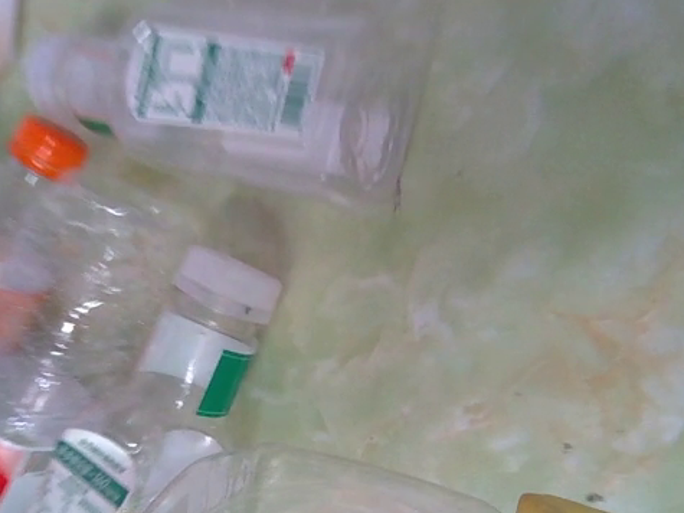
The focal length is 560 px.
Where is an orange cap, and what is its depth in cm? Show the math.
Position in the image: (43, 147)
Opposite edges: (36, 172), (60, 128)
Apparent size = sqrt((60 - 36)^2 + (172 - 128)^2) = 50 px
Real size ≈ 2.3 cm
Depth = focal length * real size / apparent size = 560 * 2.3 / 50 = 25.8 cm
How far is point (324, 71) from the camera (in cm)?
16.9
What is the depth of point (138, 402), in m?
0.21
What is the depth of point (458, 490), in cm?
20.6
